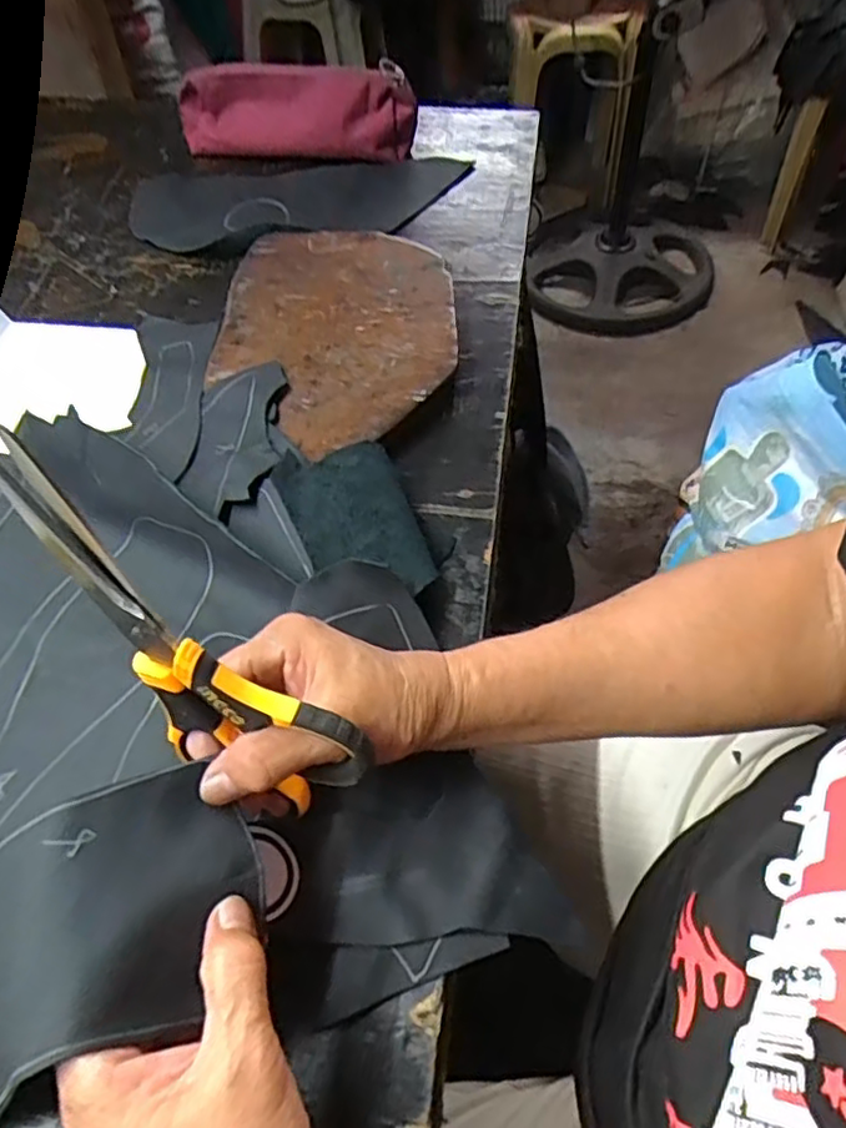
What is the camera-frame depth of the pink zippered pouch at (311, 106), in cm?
74.3
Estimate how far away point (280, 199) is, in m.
0.694
